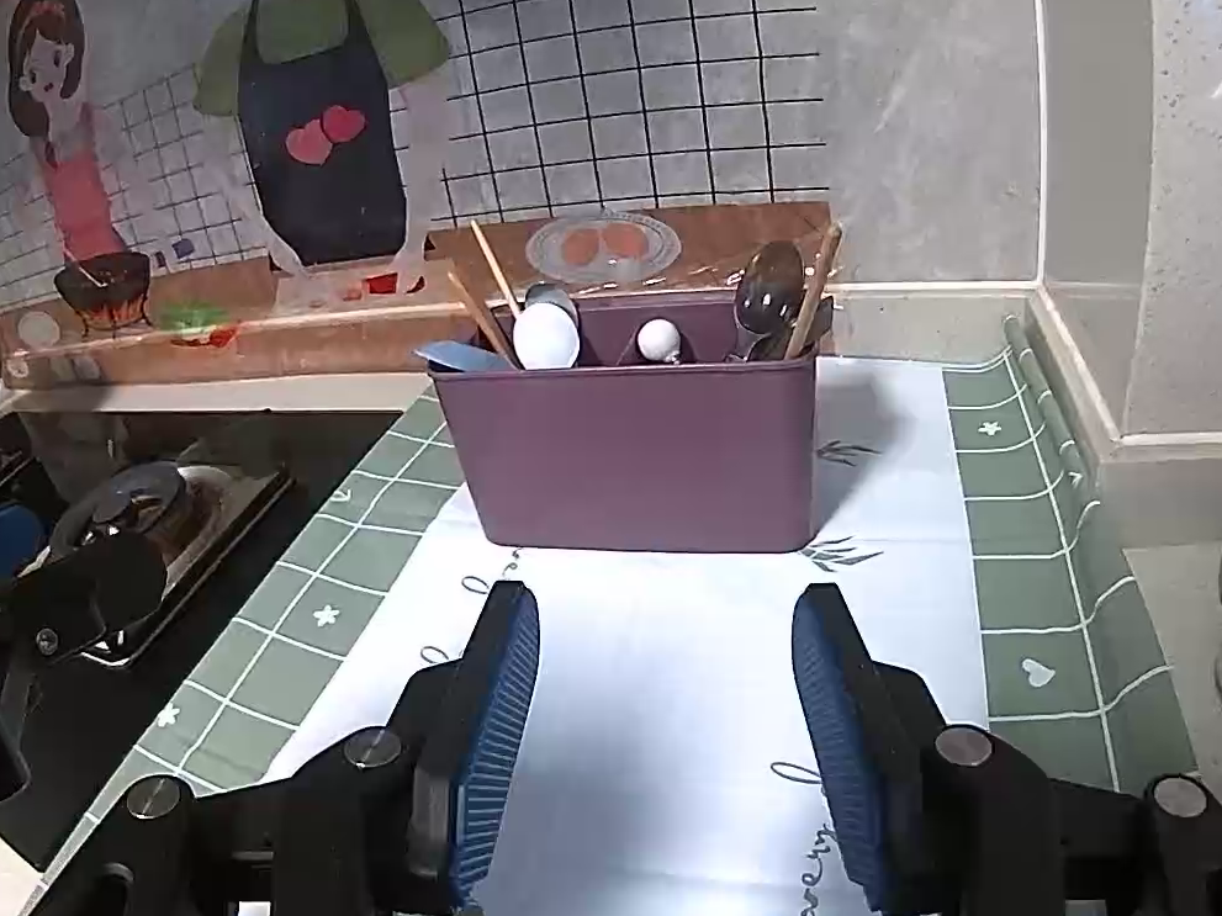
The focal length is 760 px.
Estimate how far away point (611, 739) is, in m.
0.287
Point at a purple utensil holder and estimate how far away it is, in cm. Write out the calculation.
Position in the image: (697, 456)
Edges: (448, 422), (813, 422)
Apparent span = 813 - 448 = 365 px
Actual span: about 17.7 cm
Depth = focal length * actual span / apparent span = 760 * 17.7 / 365 = 36.9 cm
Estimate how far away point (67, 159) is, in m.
0.615
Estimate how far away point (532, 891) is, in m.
0.227
